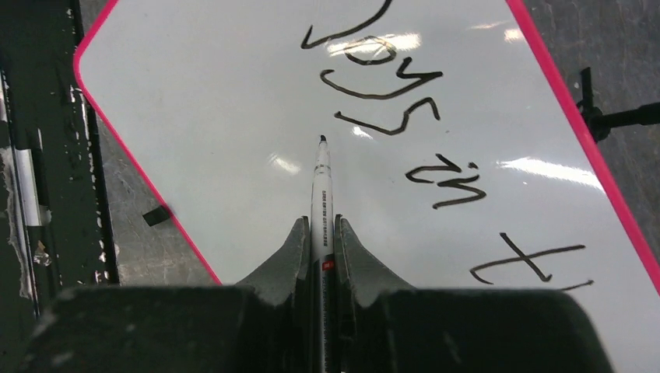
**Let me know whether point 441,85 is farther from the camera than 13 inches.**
no

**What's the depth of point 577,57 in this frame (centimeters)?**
Somewhere near 42.5 centimeters.

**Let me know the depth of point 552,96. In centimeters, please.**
17.2 centimeters or so.

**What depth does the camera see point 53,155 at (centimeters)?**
It's 30.5 centimeters away.

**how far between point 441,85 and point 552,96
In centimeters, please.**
I'd say 5.5 centimeters.

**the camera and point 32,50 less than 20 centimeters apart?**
no

